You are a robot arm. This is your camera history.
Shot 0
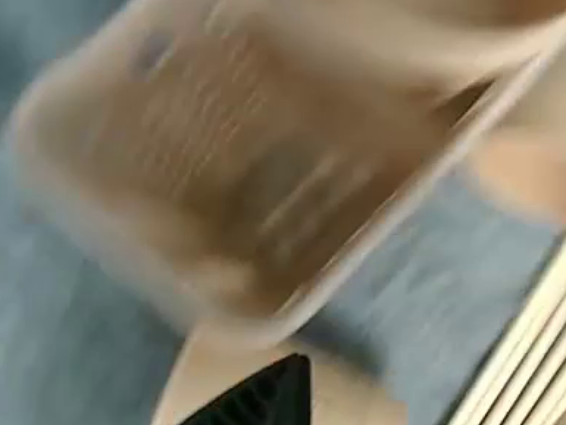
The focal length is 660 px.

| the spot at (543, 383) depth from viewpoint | 285 mm |
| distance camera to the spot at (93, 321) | 293 mm |
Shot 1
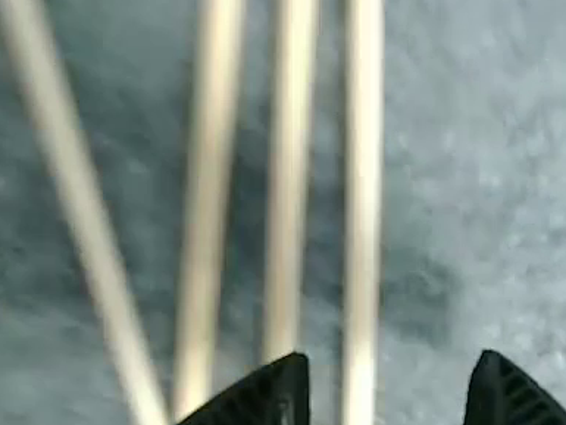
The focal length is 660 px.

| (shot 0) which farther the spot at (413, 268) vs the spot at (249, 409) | the spot at (413, 268) |
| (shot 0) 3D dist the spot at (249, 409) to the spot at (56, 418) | 213 mm |
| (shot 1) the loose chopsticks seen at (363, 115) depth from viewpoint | 128 mm |
